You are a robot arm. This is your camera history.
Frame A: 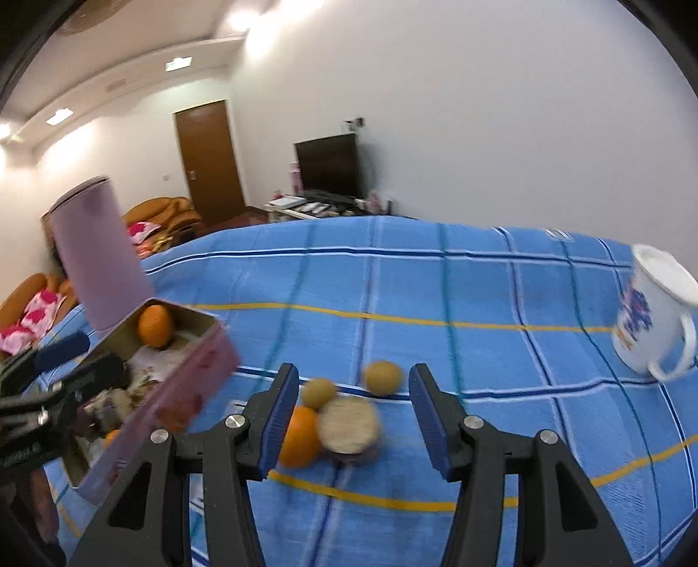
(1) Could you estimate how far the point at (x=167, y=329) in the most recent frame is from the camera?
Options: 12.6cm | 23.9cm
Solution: 23.9cm
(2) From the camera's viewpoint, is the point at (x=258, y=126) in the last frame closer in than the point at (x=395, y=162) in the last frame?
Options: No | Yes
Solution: No
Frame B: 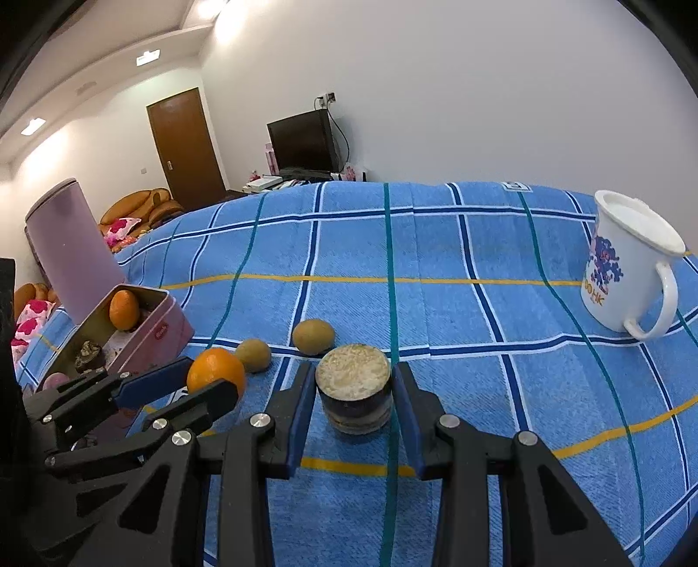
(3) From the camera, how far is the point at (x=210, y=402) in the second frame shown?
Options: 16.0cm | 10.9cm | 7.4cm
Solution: 10.9cm
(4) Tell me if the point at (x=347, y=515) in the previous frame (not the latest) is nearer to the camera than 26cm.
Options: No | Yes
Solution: Yes
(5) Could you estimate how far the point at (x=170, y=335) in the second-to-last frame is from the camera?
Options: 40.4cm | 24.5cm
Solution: 24.5cm
